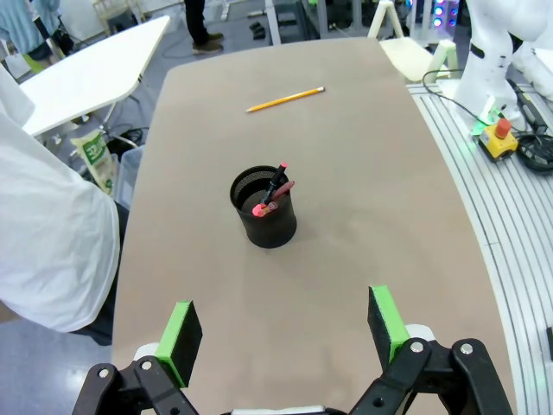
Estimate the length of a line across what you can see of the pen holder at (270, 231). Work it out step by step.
Physical span ≈ 12.4 cm
Opposite edges: (247, 169), (282, 245)
Apparent span = √((282 − 247)² + (245 − 169)²) = 84 px
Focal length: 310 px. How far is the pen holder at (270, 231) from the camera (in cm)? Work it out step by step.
Distance = focal length × physical span / apparent span = 310 × 12.4 / 84 = 45.8 cm
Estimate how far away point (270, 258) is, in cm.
47.4
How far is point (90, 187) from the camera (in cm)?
63.3
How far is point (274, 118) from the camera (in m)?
0.632
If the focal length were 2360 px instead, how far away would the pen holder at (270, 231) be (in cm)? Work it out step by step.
Distance = focal length × physical span / apparent span = 2360 × 12.4 / 84 = 348.4 cm
